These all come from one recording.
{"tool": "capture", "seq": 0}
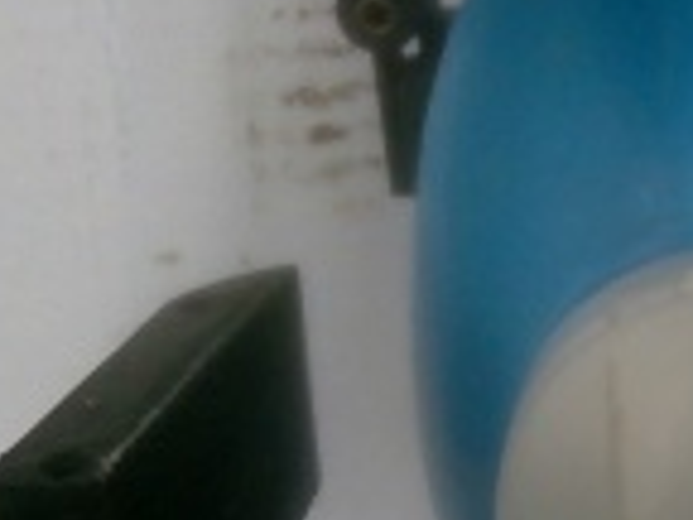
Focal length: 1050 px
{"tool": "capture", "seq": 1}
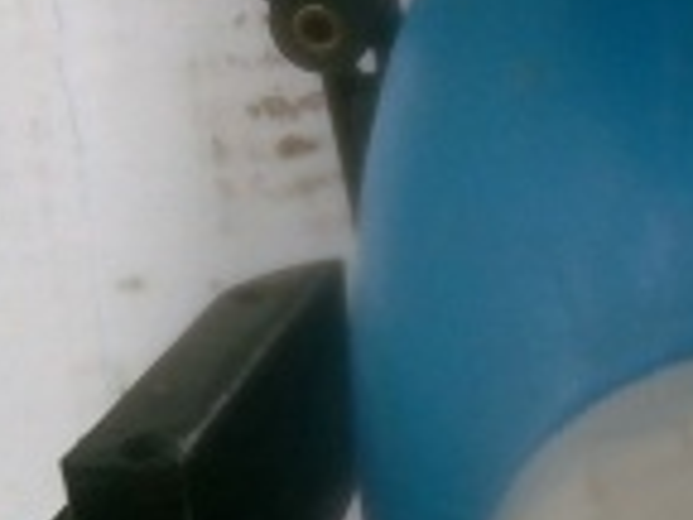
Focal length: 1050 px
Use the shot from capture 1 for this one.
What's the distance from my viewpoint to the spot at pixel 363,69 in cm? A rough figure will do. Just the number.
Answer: 11
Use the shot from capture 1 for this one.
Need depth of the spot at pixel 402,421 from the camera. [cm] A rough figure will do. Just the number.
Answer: 8
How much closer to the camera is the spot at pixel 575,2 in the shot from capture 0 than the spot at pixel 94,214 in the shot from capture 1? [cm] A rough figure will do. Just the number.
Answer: 21
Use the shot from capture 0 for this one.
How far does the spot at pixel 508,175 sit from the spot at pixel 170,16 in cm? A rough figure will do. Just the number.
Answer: 24
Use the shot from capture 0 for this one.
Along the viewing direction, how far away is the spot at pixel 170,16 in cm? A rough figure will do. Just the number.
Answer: 32
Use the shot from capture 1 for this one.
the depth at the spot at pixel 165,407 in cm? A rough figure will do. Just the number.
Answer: 8
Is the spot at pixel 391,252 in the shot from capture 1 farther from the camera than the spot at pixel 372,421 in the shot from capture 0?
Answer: No.
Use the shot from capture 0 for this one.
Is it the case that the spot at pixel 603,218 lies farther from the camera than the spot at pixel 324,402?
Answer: No.
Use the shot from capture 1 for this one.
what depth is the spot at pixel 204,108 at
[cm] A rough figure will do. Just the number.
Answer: 29
